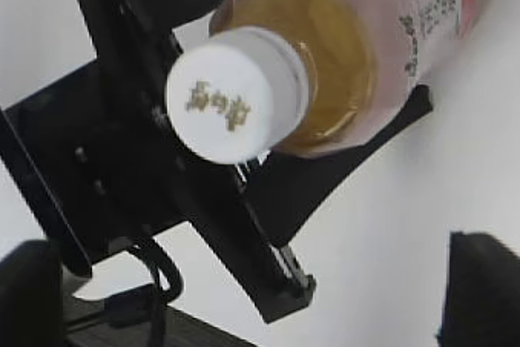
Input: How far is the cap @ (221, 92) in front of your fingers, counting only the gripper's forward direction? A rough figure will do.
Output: 0.06 m
